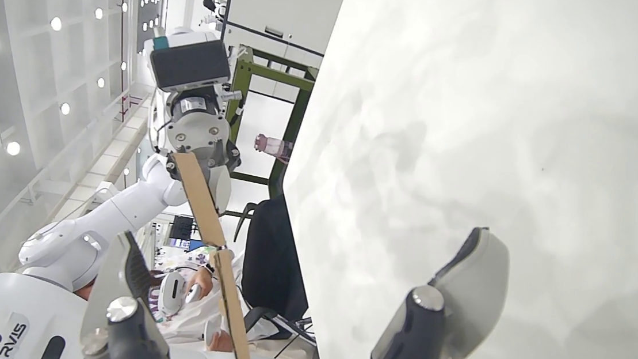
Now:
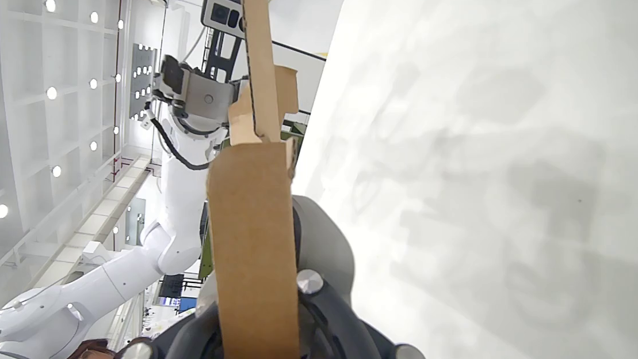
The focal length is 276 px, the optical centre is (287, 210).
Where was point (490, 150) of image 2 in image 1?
[481, 112]
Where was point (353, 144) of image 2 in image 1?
[359, 96]
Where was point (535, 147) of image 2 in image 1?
[520, 113]
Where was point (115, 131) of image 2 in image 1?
[122, 66]
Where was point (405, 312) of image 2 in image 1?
[387, 258]
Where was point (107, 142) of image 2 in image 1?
[115, 78]
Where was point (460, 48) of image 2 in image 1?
[471, 3]
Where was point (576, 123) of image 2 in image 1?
[559, 94]
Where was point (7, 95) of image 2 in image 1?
[11, 27]
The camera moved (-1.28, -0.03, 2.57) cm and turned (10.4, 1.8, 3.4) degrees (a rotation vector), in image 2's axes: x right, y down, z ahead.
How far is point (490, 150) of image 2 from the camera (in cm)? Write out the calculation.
Same point in image 1: (481, 112)
Lens distortion: too large to triangulate
Depth: about 22.0 cm
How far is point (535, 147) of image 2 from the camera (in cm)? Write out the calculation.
Same point in image 1: (520, 113)
Lens distortion: too large to triangulate
Depth: about 18.6 cm
